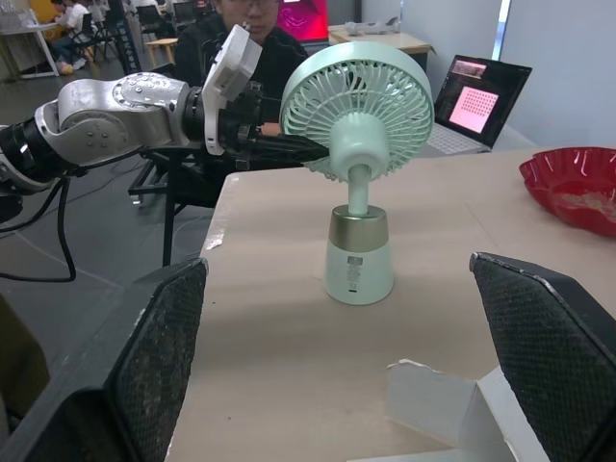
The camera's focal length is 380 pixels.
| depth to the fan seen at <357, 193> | 368 mm. |
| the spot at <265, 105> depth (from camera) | 338 mm. |
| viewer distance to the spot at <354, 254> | 384 mm. |
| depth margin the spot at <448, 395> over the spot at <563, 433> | 187 mm. |
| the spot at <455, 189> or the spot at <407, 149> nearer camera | The spot at <407, 149>. |
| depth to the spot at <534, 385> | 75 mm. |
